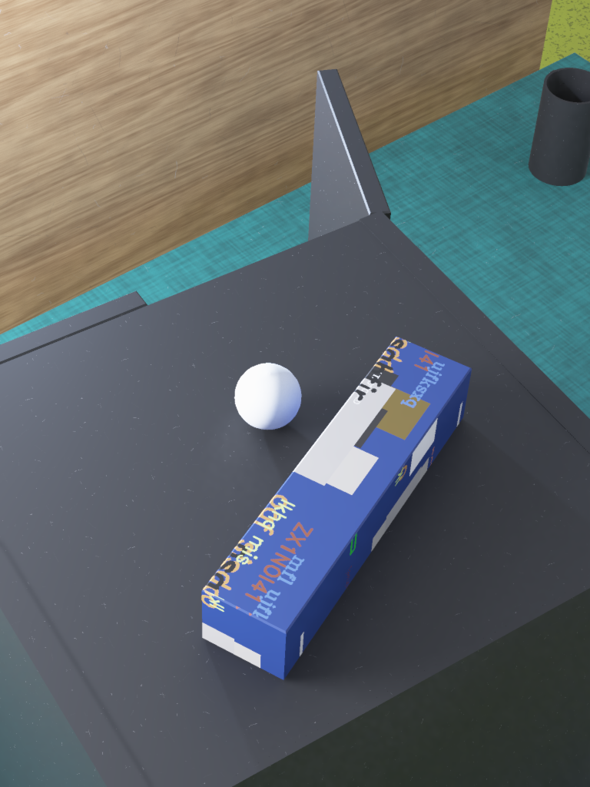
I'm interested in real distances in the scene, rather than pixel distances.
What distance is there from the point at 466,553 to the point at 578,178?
1042 mm

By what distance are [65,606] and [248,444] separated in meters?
0.136

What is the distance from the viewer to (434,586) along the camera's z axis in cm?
73.8

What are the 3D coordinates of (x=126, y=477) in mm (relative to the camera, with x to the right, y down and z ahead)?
(-88, 44, 778)

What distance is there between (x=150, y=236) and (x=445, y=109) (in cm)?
45.4

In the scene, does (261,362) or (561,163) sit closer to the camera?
(261,362)

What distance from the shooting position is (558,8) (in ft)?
10.966

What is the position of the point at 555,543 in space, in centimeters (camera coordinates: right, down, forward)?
(13.2, 7.6, 75.8)

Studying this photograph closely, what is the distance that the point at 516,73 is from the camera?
1.947 metres

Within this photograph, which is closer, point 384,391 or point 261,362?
point 384,391

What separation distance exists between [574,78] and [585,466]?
0.981 meters

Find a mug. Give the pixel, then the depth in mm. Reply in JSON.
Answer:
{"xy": [562, 128], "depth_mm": 1653}

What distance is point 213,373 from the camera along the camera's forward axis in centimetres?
83.0

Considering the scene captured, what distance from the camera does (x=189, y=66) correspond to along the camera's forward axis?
155.0 cm

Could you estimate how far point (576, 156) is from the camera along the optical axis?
5.518ft

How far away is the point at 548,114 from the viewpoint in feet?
5.424

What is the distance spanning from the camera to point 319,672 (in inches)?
27.66

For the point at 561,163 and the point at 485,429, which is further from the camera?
the point at 561,163
